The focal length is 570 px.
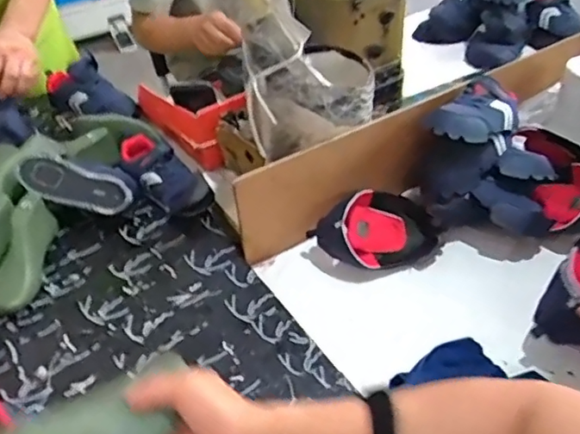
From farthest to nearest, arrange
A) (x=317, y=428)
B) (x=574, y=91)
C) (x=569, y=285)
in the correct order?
(x=574, y=91) → (x=569, y=285) → (x=317, y=428)

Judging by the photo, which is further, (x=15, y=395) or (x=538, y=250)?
(x=538, y=250)

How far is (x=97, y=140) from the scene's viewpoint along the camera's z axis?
102.8 cm

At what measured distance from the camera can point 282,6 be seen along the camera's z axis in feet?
2.435

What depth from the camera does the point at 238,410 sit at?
0.433 metres

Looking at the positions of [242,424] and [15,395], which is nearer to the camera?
[242,424]

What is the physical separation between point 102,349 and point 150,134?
0.435m

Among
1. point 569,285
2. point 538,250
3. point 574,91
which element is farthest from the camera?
point 574,91

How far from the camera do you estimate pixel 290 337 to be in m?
0.765

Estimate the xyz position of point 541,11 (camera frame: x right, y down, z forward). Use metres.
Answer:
(0.611, -0.499, 1.356)

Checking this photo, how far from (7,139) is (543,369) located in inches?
39.84

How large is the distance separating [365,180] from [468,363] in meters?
0.327

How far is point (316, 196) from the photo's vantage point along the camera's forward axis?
0.925m

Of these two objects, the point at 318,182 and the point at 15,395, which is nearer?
the point at 15,395

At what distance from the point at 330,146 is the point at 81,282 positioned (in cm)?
42.6

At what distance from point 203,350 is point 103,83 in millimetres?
674

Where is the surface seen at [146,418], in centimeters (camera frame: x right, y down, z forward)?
(-11.0, 15.4, 45.1)

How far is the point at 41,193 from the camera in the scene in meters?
0.926

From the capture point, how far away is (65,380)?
74.1cm

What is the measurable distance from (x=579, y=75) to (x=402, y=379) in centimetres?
67.4

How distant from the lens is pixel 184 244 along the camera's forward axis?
91.9cm

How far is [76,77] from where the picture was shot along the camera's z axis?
46.09 inches

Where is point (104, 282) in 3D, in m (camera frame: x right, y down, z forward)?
(-0.274, 0.096, 0.865)
